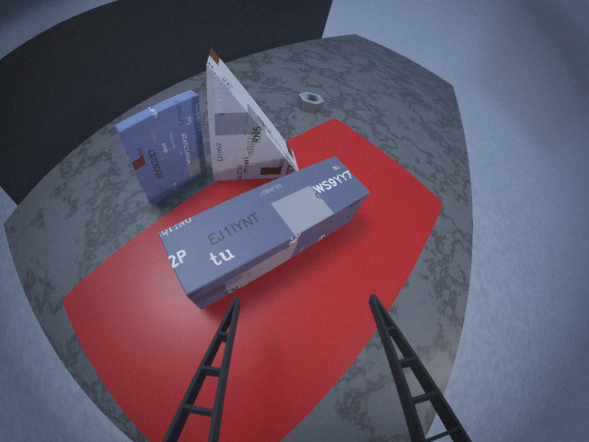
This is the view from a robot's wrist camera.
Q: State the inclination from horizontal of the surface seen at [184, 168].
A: 90°.
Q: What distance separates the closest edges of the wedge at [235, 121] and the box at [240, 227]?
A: 1 inch.
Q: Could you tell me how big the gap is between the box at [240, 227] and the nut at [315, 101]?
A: 6 inches.
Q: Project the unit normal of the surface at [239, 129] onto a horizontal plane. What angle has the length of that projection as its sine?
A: 90°.
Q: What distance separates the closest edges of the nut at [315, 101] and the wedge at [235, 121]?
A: 4 inches.
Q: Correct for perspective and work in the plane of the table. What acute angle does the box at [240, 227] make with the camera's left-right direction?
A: 36°.
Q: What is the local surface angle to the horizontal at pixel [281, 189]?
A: 0°.
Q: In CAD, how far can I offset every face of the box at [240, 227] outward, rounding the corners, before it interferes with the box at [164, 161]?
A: 3 inches.
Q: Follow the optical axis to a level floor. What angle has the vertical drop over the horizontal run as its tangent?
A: 57°.
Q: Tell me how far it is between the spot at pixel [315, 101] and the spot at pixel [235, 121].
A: 8 inches.
